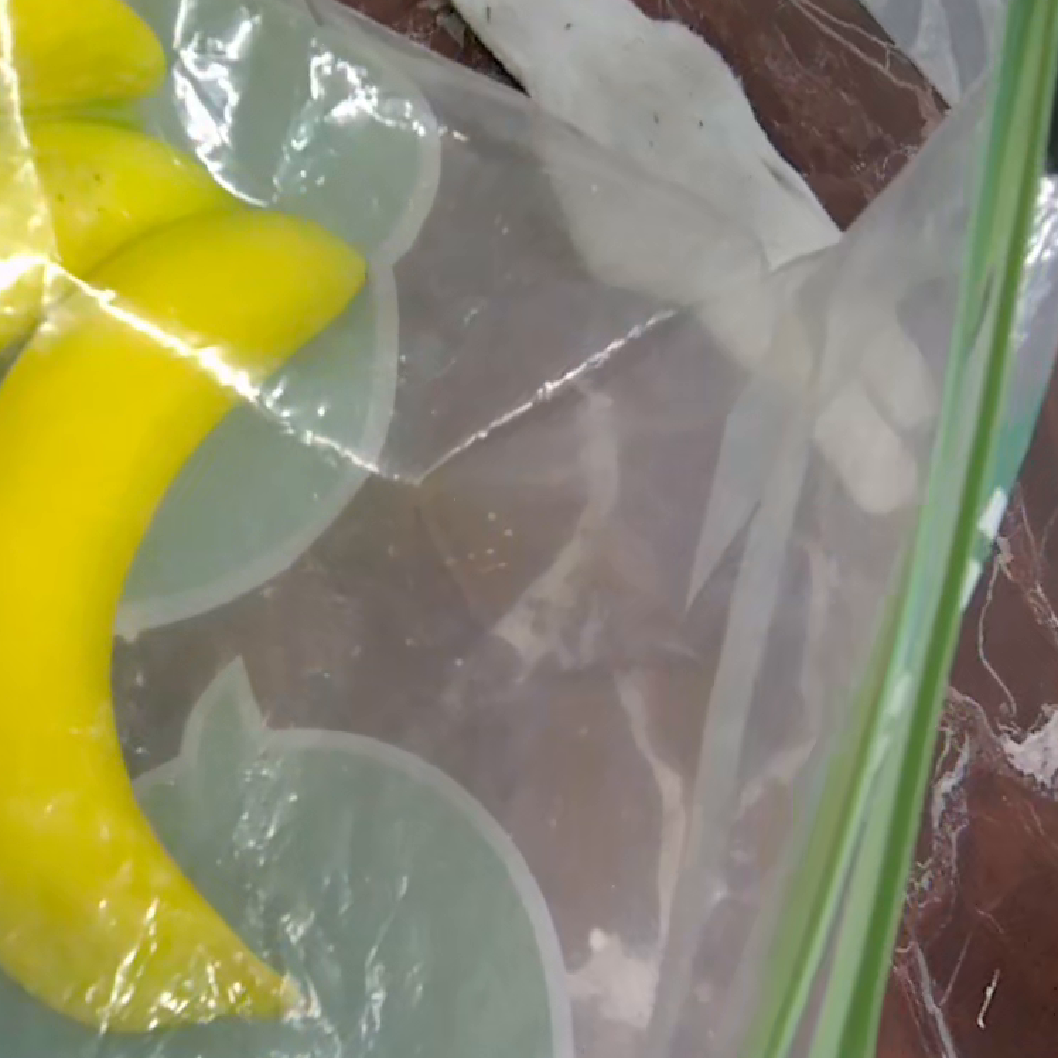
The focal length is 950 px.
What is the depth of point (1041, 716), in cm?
30.9
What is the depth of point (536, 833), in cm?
21.4
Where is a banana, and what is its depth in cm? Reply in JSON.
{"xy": [78, 901], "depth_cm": 15.0}
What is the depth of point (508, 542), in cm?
23.4
